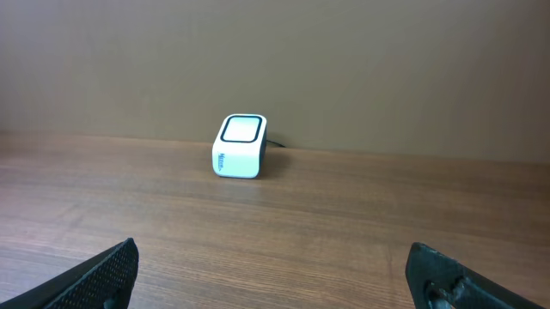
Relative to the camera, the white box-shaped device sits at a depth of 50.5 centimetres.
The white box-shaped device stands 8.6 centimetres high.
